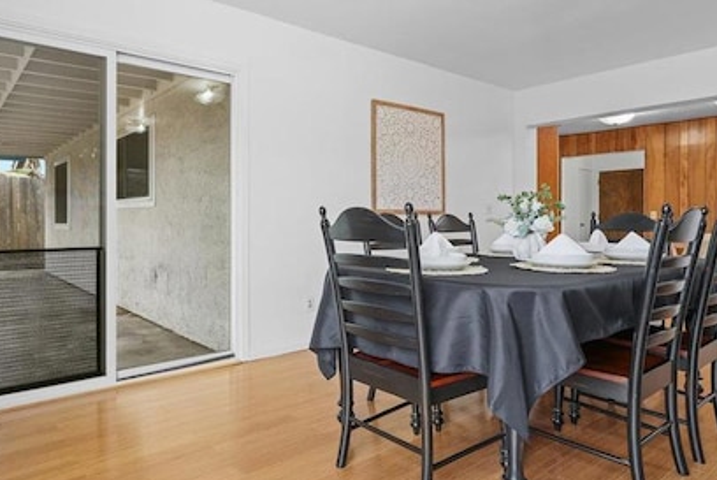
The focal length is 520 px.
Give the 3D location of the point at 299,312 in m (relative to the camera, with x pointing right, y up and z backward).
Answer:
(-0.45, -0.52, -3.78)

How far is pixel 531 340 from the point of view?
1.66 m

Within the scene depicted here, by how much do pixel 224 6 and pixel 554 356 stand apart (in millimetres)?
2880

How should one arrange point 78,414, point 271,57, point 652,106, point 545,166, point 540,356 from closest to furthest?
point 540,356, point 78,414, point 271,57, point 652,106, point 545,166

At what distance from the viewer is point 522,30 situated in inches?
158

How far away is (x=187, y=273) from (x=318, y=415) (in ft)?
6.61

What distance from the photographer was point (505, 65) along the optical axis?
490 cm

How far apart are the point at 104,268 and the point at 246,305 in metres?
0.99

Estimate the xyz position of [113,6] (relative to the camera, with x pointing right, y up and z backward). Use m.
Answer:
(-1.40, 1.33, -2.74)

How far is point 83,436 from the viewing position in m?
2.17

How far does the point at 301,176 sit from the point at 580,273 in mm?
2163

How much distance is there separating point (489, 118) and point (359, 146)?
6.46 ft

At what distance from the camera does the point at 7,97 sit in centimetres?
255

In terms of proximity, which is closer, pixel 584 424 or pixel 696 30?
pixel 584 424

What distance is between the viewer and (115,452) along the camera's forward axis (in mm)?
2046

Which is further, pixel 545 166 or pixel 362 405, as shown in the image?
pixel 545 166

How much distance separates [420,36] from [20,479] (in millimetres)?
3741

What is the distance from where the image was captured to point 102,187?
9.14 feet

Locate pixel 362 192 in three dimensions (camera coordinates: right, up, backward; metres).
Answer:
(0.01, 0.39, -4.21)

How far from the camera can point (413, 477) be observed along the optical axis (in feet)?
6.44

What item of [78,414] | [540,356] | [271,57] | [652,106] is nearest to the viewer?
[540,356]

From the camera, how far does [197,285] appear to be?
3968 mm

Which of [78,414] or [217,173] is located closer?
[78,414]
